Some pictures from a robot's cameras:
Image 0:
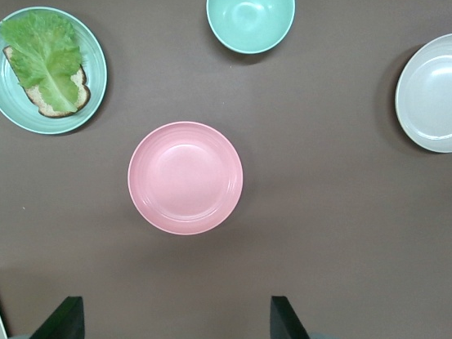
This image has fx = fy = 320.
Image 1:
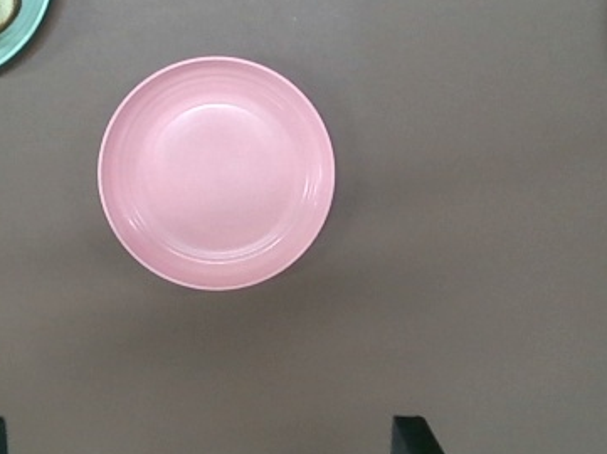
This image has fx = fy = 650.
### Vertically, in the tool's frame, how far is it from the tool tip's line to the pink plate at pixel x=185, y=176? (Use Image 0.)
Nudge it 1.6 inches up.

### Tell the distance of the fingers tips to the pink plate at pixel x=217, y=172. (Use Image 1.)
That's about 16.1 inches.

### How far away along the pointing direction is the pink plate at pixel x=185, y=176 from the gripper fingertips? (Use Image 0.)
16.0 inches along the approach axis.

